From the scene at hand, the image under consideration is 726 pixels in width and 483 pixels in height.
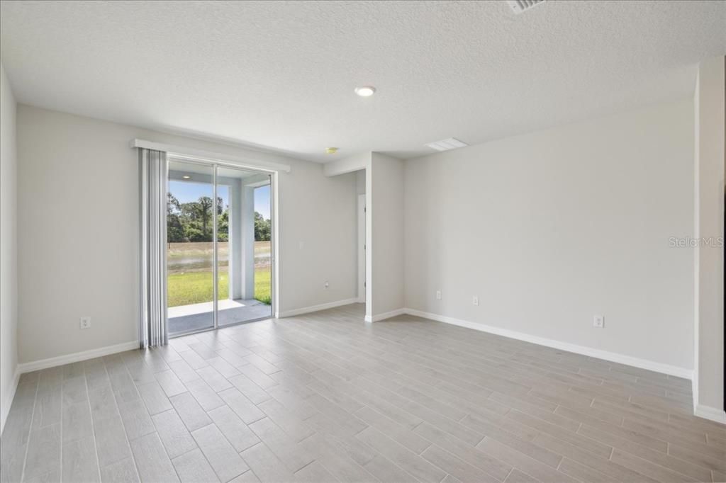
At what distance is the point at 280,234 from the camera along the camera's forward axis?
5328 mm

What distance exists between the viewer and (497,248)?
4441mm

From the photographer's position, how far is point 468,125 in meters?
3.84

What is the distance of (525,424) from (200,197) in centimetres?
453

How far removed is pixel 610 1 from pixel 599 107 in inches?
70.2

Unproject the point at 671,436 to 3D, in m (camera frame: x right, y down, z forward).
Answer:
(2.08, 1.32, 2.20)

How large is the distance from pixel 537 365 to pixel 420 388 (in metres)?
1.41

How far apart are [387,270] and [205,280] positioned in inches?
108

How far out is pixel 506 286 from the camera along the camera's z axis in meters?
4.35

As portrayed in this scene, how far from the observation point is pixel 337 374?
3.17m

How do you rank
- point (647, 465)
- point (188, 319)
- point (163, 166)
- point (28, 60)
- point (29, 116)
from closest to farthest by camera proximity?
point (647, 465), point (28, 60), point (29, 116), point (163, 166), point (188, 319)

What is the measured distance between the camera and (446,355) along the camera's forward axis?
366cm

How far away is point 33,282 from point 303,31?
11.9ft

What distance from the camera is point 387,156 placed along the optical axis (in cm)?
533

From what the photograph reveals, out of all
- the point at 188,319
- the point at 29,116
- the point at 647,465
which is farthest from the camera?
the point at 188,319

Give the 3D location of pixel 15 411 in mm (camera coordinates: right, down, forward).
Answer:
(-2677, 1307, 2504)

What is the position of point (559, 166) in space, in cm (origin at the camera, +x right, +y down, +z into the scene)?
(233, -89, 386)

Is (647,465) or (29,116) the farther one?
(29,116)

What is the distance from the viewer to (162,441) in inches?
85.5

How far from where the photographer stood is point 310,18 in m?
1.93

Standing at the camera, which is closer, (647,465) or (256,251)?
(647,465)

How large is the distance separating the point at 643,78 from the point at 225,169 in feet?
15.9

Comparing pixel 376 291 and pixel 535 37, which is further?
pixel 376 291
